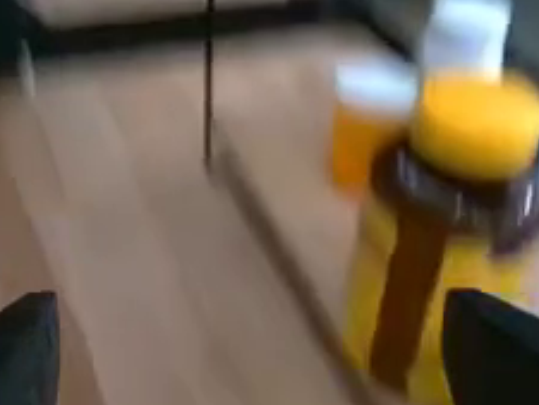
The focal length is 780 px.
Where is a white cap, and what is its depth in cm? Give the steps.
Location: (465, 32)
Edge pixels: (426, 21), (506, 35)
Size in the image = √((506 − 426)² + (35 − 21)²) = 81 px
Real size ≈ 4.6 cm
Distance from the camera = focal length × real size ÷ size in the image = 780 × 4.6 ÷ 81 = 44.3 cm
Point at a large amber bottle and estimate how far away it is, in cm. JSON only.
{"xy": [458, 202], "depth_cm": 28.1}
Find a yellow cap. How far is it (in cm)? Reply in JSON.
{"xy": [480, 116], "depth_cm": 27.6}
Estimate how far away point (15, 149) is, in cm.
56.0
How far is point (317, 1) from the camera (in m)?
0.732
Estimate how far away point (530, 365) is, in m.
0.083
